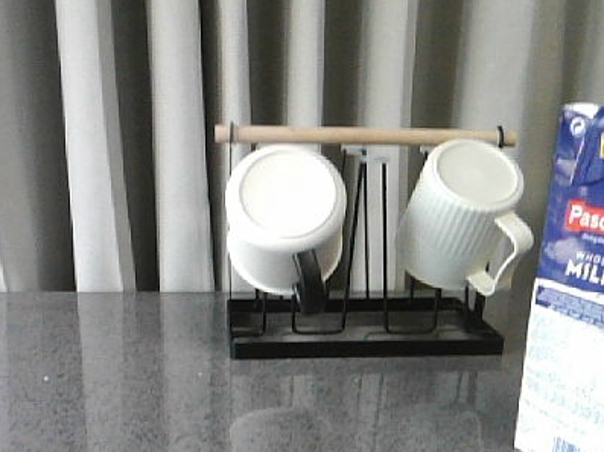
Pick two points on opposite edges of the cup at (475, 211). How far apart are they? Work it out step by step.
Physical size ≈ 11.5 cm
Opposite edges: (442, 288), (501, 151)
Size in pixels = sqrt((501 - 442)^2 + (288 - 151)^2) = 149 px
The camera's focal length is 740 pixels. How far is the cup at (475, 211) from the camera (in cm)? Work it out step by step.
Depth = focal length * physical size / size in pixels = 740 * 11.5 / 149 = 57.1 cm
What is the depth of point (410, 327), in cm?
65.1
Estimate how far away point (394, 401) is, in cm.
51.8
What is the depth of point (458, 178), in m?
0.55
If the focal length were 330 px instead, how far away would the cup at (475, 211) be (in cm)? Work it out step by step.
Depth = focal length * physical size / size in pixels = 330 * 11.5 / 149 = 25.5 cm
